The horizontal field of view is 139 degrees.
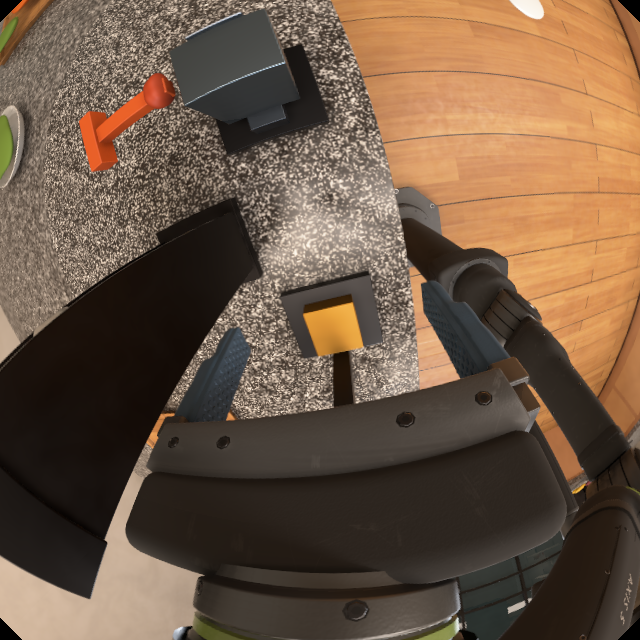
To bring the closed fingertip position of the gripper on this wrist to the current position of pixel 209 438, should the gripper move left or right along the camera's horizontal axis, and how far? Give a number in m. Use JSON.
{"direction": "left", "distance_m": 0.039}

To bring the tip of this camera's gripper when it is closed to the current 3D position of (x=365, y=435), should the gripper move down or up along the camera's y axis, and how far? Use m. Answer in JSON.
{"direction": "down", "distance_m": 0.028}

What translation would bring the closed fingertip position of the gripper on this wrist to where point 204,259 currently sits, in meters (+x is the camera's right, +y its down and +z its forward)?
(-0.160, -0.081, 0.169)

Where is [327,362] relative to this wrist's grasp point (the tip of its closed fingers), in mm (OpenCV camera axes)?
(13, 107, 499)

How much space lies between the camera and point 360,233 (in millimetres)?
486

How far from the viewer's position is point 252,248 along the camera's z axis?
497 millimetres

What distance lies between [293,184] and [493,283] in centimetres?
47.2

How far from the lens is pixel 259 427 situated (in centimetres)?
6.9

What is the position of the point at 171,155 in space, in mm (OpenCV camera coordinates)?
(-299, -332, 400)

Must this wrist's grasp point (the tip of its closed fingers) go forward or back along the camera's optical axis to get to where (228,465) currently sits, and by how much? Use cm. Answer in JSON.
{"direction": "back", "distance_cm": 9.5}

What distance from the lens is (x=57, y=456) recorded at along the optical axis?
8.6cm

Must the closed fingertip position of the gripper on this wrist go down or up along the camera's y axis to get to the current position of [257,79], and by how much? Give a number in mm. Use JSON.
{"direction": "up", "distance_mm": 262}

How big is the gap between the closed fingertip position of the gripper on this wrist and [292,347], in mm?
488

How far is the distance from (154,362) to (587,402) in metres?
0.516

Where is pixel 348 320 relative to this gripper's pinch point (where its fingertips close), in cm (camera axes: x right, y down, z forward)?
(5.0, 0.1, 35.8)

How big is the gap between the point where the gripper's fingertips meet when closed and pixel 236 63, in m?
0.283

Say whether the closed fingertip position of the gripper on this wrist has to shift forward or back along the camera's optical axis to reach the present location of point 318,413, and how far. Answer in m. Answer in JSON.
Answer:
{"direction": "back", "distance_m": 0.086}

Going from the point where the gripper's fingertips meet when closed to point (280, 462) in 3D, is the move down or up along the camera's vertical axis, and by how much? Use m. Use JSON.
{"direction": "down", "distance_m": 0.035}

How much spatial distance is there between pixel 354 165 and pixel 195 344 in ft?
1.299

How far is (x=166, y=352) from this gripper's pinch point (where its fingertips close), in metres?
0.170
